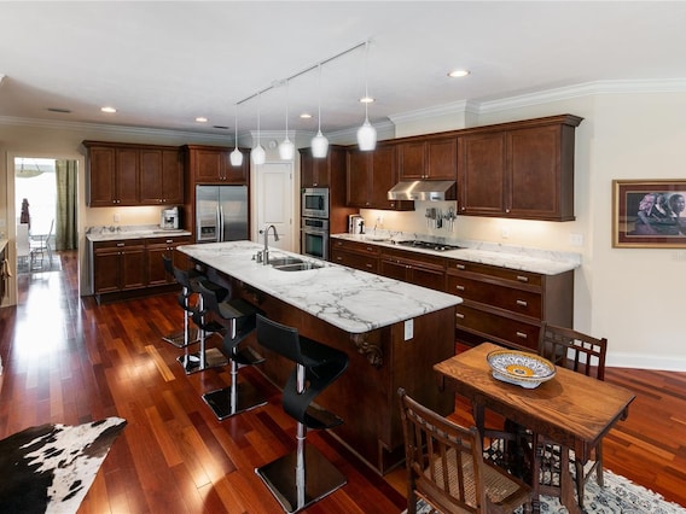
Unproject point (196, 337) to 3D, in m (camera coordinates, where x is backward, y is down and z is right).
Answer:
(-4.81, 0.93, -1.70)

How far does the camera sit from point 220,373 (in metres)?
3.92

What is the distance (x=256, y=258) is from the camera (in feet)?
13.6

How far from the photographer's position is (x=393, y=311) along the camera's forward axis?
2.48 m

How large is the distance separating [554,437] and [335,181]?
18.0 feet

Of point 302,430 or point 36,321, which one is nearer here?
point 302,430

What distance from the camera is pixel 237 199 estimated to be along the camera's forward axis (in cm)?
722

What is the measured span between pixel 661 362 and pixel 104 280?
6893 millimetres

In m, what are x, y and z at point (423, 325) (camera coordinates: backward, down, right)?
(-2.63, 0.42, 0.50)

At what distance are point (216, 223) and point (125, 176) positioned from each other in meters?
1.56

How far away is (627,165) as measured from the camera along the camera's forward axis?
409cm

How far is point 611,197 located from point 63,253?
12306 millimetres

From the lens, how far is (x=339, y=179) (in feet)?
22.3

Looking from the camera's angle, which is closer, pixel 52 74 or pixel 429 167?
pixel 52 74

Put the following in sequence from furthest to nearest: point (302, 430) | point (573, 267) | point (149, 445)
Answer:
point (573, 267)
point (149, 445)
point (302, 430)

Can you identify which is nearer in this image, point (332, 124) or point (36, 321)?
point (36, 321)

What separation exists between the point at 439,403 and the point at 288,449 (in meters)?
1.05

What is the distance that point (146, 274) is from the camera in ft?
21.3

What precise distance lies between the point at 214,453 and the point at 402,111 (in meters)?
4.45

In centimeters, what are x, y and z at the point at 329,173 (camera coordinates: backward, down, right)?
(-669, -133, -23)

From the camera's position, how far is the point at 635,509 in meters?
2.30

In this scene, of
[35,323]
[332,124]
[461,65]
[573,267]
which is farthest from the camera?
[332,124]

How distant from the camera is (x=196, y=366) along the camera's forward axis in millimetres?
4011
